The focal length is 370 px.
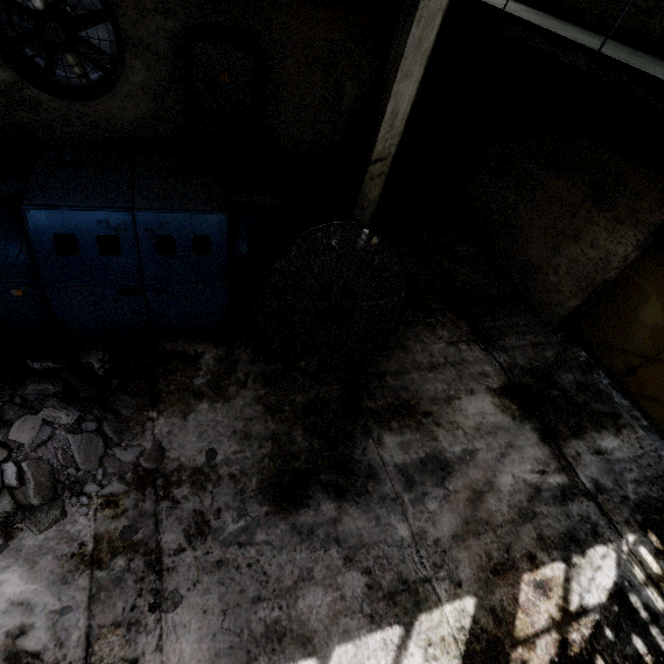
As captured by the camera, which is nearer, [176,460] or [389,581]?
[389,581]

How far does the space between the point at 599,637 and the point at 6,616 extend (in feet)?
19.3

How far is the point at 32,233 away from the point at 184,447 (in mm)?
2863

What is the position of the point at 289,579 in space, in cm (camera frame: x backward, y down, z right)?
(-371, 254, -43)

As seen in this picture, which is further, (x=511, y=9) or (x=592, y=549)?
(x=511, y=9)

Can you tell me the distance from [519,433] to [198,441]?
183 inches

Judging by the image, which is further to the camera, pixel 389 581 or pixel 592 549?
pixel 592 549

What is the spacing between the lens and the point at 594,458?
5.75 metres

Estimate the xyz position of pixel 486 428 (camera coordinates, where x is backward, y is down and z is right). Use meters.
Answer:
(-5.62, 1.46, 2.29)

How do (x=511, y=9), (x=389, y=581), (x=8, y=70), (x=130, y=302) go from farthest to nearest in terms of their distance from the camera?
1. (x=8, y=70)
2. (x=511, y=9)
3. (x=130, y=302)
4. (x=389, y=581)

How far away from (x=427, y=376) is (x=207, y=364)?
11.2 feet

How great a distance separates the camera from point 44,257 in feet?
13.2

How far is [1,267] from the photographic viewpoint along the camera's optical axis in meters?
3.98

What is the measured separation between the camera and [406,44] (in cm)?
601

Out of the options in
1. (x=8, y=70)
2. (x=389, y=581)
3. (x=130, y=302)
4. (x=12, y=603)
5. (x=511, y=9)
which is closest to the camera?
(x=12, y=603)

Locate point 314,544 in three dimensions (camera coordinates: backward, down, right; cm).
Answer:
(-399, 233, -20)

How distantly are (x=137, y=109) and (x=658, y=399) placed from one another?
11.4 metres

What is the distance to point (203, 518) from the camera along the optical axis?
12.7 ft

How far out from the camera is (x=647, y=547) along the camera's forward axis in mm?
4950

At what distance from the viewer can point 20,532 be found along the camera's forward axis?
3.41 m

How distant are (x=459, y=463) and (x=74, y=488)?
4652 mm

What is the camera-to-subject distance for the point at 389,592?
386 centimetres

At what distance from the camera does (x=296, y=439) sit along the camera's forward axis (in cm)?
477
